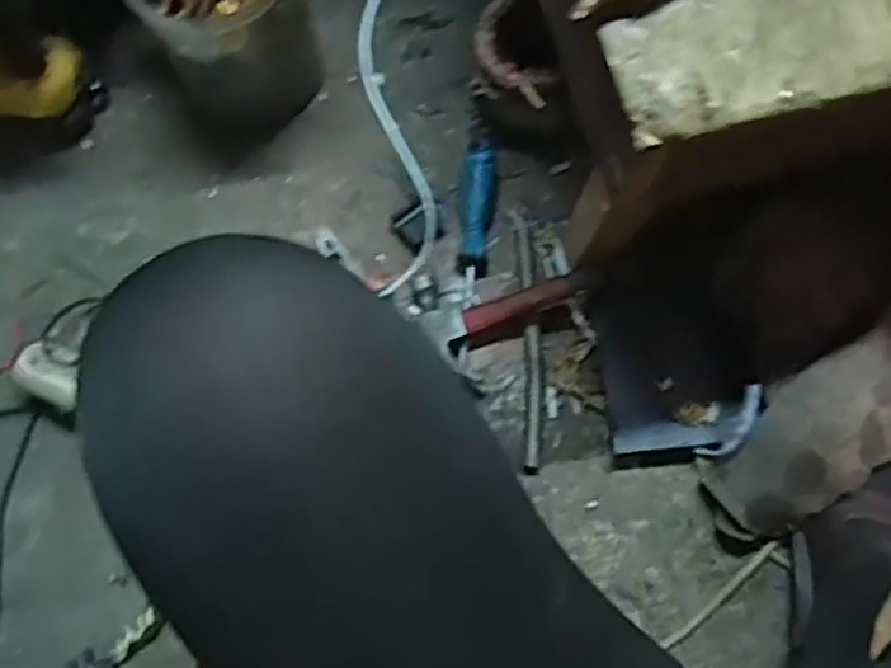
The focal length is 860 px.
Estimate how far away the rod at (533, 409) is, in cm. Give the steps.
Opposite edges: (534, 324), (534, 474)
True size ≈ 12.5 cm
Size in the image = 474 − 324 = 150 px
Distance = focal length × true size ÷ size in the image = 860 × 12.5 ÷ 150 = 71.7 cm
